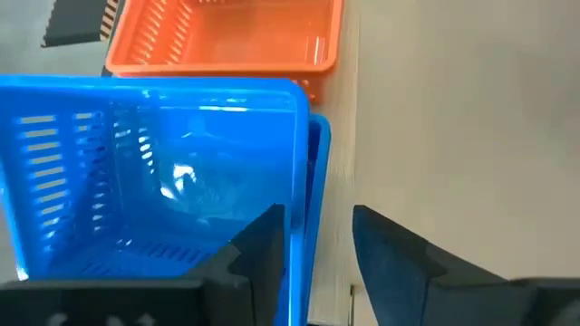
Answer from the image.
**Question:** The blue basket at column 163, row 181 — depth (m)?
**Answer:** Its depth is about 0.21 metres.

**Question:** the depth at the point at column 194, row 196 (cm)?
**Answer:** It's about 21 centimetres away.

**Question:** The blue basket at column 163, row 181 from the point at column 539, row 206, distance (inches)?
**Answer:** That's roughly 14 inches.

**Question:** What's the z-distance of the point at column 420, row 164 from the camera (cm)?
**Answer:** It's about 34 centimetres away.

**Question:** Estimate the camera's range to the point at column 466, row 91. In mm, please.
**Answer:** Approximately 348 millimetres.

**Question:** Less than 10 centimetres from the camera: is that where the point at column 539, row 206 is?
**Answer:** No

